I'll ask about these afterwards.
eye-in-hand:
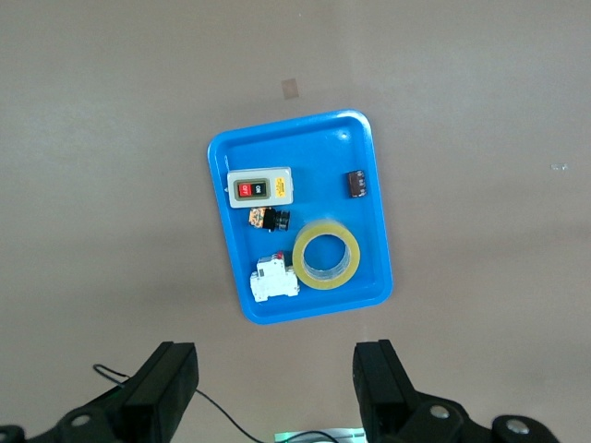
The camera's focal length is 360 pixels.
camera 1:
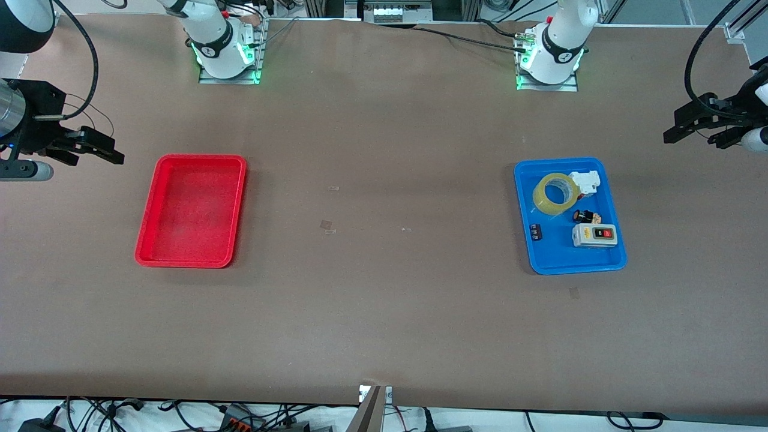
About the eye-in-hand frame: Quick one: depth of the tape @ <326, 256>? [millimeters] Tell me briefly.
Looks like 634 mm.
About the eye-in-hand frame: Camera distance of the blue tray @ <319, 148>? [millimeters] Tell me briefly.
I'd say 596 mm.
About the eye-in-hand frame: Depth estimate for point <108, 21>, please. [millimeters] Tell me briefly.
554 mm from the camera.
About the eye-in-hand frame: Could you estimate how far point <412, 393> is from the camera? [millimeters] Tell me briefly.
147 mm or so.
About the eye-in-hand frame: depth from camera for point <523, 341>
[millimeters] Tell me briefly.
671 mm.
